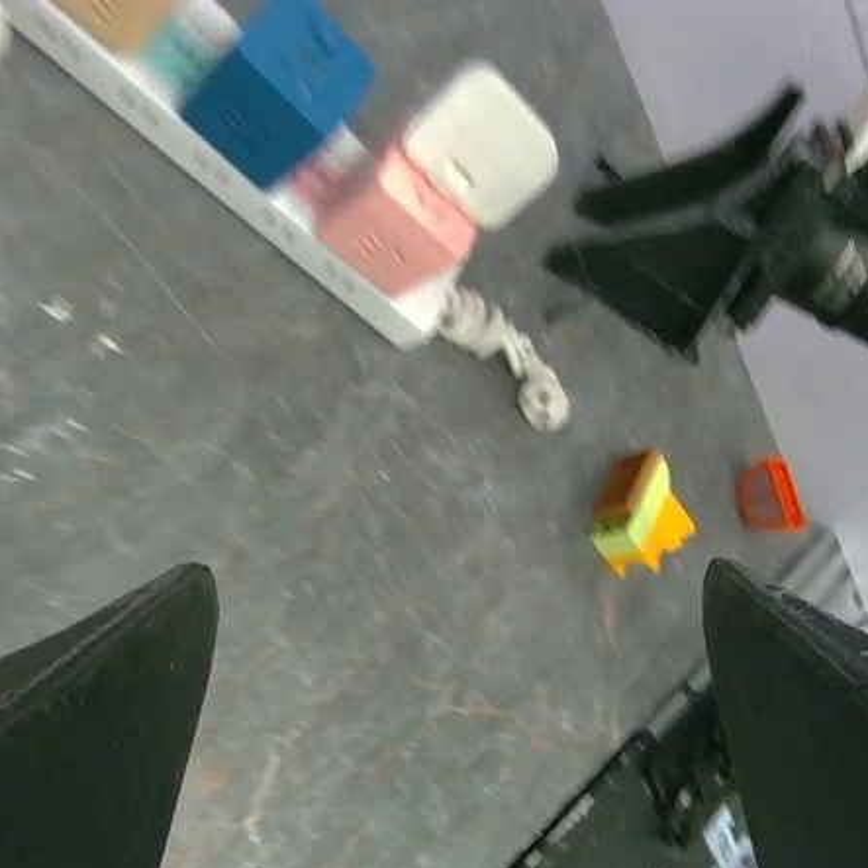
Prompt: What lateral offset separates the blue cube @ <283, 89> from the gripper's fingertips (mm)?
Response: left 76 mm

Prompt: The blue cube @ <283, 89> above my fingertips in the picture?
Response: yes

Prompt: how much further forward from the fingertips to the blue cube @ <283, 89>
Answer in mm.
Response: 284 mm

